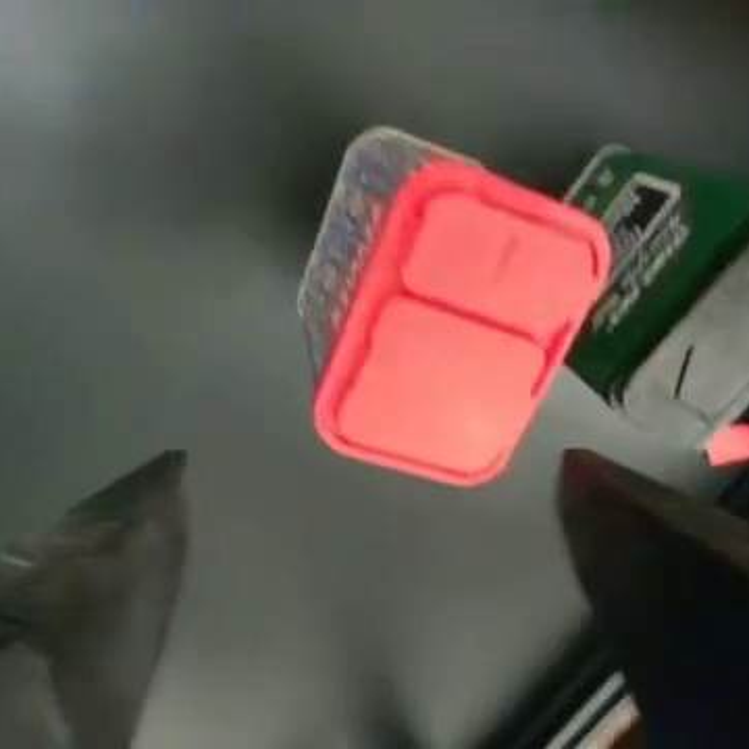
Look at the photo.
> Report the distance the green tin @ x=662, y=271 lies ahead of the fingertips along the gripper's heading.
5.8 cm
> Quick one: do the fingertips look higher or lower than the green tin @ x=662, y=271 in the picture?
lower
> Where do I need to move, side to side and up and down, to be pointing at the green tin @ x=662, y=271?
right 6.7 cm / up 2.2 cm
